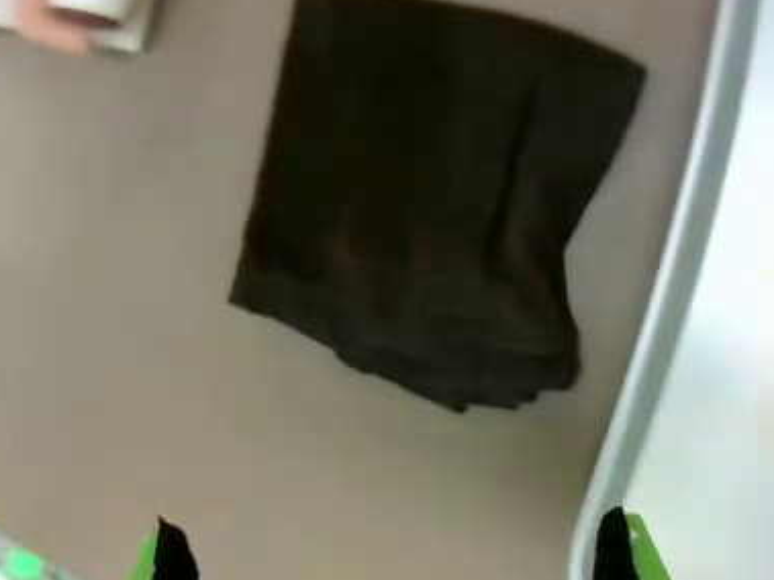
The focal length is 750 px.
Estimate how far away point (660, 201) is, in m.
0.292
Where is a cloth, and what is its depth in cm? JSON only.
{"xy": [444, 137], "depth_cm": 31.4}
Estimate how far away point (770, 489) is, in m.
0.281
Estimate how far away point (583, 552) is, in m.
0.290
